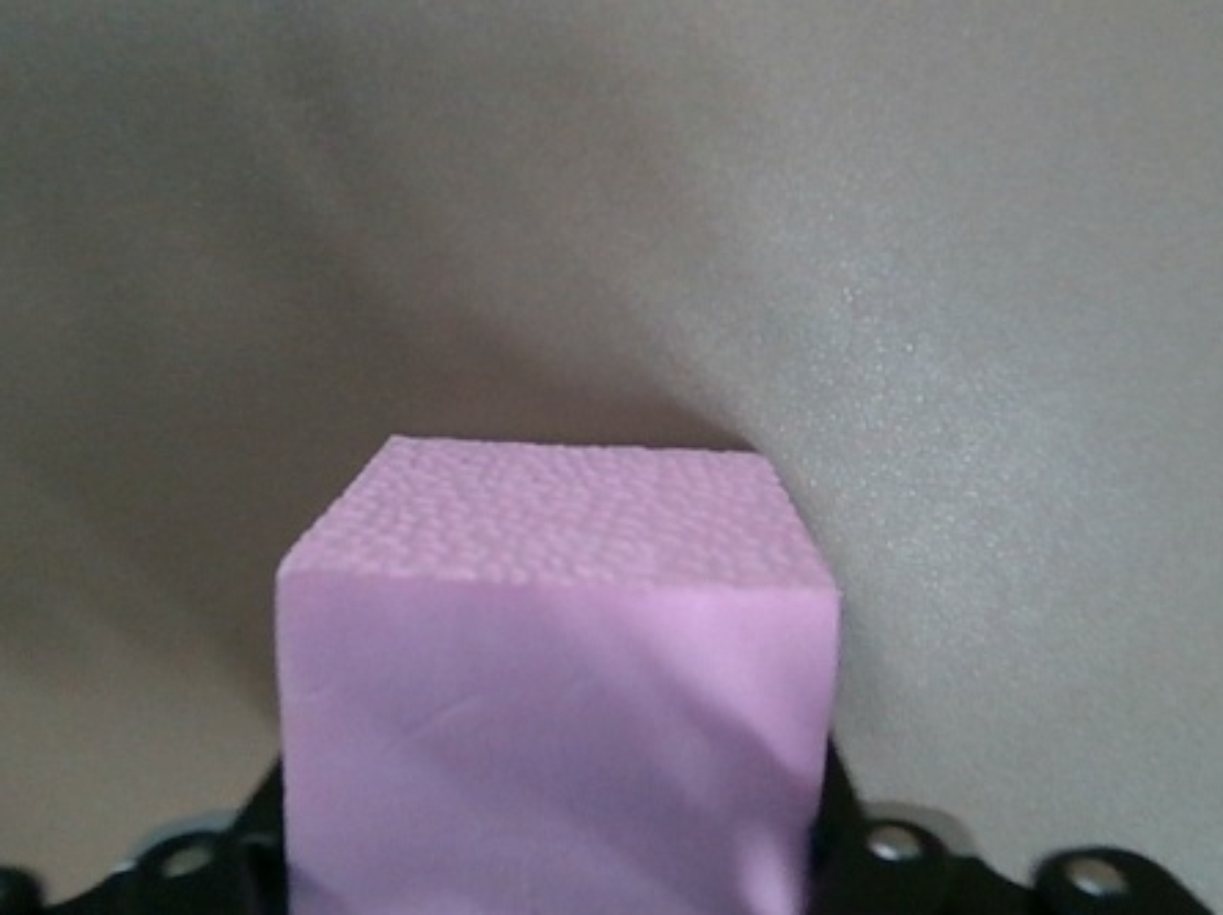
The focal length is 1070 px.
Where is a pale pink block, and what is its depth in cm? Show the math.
Position in the image: (556, 658)
Endpoints: (284, 721), (825, 721)
Size in pixels = 825 - 284 = 541 px
True size ~ 5.8 cm
Depth = focal length * true size / size in pixels = 1070 * 5.8 / 541 = 11.5 cm
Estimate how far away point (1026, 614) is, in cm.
17.7
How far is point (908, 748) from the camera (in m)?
0.180
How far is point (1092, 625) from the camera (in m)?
0.178
